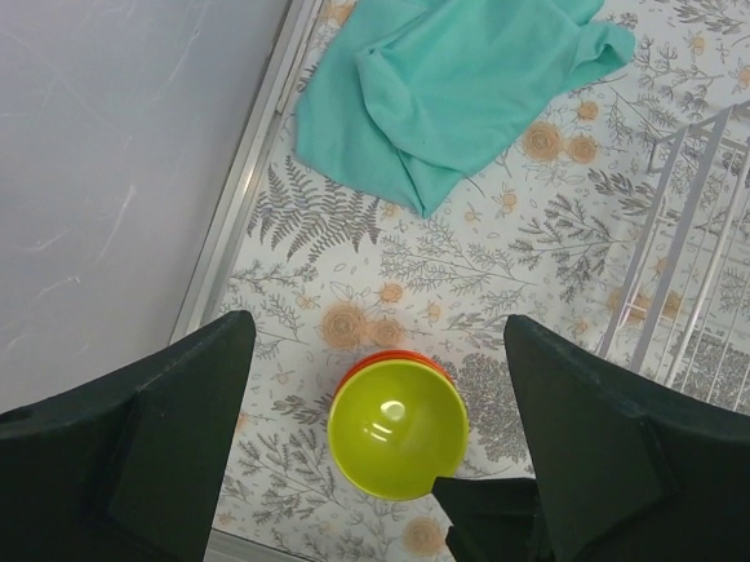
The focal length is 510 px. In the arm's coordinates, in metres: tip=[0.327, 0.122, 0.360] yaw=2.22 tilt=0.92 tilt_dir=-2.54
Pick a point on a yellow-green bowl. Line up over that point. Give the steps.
Yellow-green bowl: pixel (396, 428)
Spot straight below the gripper: (361, 295)
Gap right in the picture: about 0.032 m
Gap up in the picture: about -0.117 m
Picture right, in the arm's axes = (cos(yaw), sin(yaw)) = (cos(2.22), sin(2.22)) = (-0.605, 0.797)
Picture up, in the arm's axes = (-sin(yaw), cos(yaw)) = (-0.797, -0.605)
Move = gap right * picture right + gap up * picture up = 0.032 * (-0.605, 0.797) + (-0.117) * (-0.797, -0.605) = (0.074, 0.096) m
Goal = tip + move = (0.327, 0.122) + (0.074, 0.096) = (0.401, 0.218) m
Length of the move = sqrt(0.074^2 + 0.096^2) = 0.121 m
Already lined up (within 0.02 m)? 0.121 >= 0.02, so no
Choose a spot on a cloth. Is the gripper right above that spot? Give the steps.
Cloth: pixel (460, 43)
Spot straight below the gripper: (361, 295)
Gap right in the picture: about 0.089 m
Gap up in the picture: about 0.235 m
Picture right, in the arm's axes = (cos(yaw), sin(yaw)) = (cos(2.22), sin(2.22)) = (-0.605, 0.797)
Picture up, in the arm's axes = (-sin(yaw), cos(yaw)) = (-0.797, -0.605)
Move = gap right * picture right + gap up * picture up = 0.089 * (-0.605, 0.797) + 0.235 * (-0.797, -0.605) = (-0.241, -0.071) m
Goal = tip + move = (0.327, 0.122) + (-0.241, -0.071) = (0.086, 0.051) m
Length of the move = sqrt((-0.241)^2 + (-0.071)^2) = 0.251 m
Lined up (within 0.02 m)? 0.251 >= 0.02, so no
